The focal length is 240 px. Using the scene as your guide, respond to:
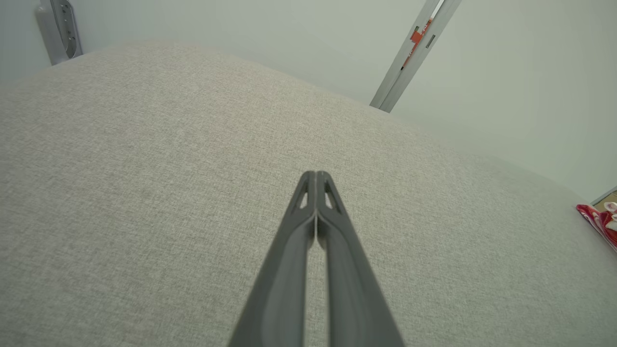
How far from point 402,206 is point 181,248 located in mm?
207

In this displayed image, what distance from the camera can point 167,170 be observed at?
0.190m

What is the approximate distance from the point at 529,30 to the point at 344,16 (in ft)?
1.586

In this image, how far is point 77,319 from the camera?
0.117m

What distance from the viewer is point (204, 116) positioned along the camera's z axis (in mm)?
252

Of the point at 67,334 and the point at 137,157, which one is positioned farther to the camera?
the point at 137,157

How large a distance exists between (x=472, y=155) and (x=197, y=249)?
467mm

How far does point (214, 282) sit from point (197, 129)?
0.150 m

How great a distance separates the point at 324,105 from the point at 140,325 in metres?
0.322

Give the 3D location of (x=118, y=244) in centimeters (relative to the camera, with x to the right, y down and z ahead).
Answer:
(-12.3, 5.1, 14.5)

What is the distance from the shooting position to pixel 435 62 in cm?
66.0

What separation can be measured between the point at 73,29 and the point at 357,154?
0.996 m

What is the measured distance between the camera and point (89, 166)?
6.79 inches

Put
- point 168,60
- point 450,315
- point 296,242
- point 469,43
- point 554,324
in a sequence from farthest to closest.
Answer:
point 469,43
point 168,60
point 554,324
point 450,315
point 296,242

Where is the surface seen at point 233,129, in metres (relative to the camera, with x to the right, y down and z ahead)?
(-0.081, -0.038, 0.251)

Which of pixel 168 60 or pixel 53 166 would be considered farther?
pixel 168 60

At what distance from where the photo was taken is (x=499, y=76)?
662 mm

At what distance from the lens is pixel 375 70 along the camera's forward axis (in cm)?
69.3

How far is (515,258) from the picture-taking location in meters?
0.250

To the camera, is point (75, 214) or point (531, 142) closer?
point (75, 214)

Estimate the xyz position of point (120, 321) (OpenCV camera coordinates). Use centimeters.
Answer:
(-10.5, 8.8, 12.3)

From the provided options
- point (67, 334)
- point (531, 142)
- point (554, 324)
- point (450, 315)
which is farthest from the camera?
point (531, 142)

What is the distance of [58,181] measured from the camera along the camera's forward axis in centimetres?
15.8
